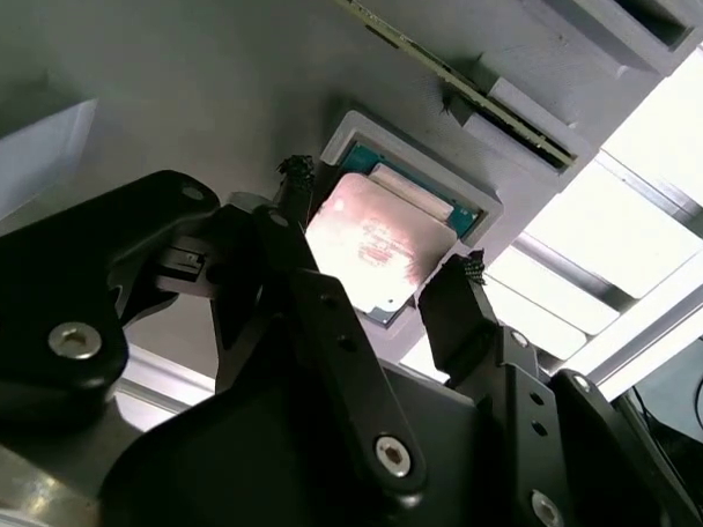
- Please compare the surface at <689, 8> and the cpu at <374, 242> and say which is nearer to the camera.
- The surface at <689, 8>
- Give the 3D distance separating the surface at <112, 460> and the surface at <100, 71>. Roughly is fine. Write numbers in words.
- One hundred twenty-one millimetres
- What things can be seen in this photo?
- Black gripper, metal-topped chip, grey holder, thin circuit board, screws, bright white panels
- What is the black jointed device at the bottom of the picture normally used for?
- Gripping and picking up objects
- How far does the camera sit from the surface at <341, 14>? Roughly is fine. Write numbers in words.
- One hundred twenty-six millimetres
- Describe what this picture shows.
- A black robot gripper reaches toward a square metal-topped computer chip on a green board, seated in a grey holder with a thin circuit board standing in a slot nearby.
